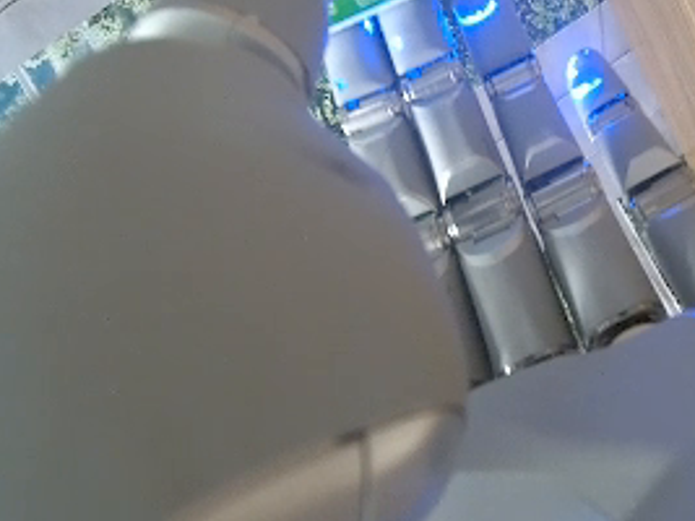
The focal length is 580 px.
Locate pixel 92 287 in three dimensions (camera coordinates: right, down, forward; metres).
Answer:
(-0.018, 0.002, 0.053)

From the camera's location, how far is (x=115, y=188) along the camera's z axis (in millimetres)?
57

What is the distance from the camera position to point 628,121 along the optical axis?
0.13m

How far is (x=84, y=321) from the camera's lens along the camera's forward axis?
0.171 ft

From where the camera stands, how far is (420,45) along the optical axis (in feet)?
0.45

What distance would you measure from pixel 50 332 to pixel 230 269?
0.041ft

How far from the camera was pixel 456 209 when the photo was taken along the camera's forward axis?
0.402ft

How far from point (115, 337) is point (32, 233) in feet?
0.04

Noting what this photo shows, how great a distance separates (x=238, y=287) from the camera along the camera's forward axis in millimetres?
54

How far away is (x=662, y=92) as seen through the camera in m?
0.44

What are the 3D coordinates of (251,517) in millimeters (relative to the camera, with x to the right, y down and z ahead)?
(-6, 17, 48)

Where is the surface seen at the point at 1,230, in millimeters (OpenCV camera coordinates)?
(-26, -3, 56)

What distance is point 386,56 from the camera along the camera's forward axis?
140mm

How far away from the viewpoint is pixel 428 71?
0.14 meters
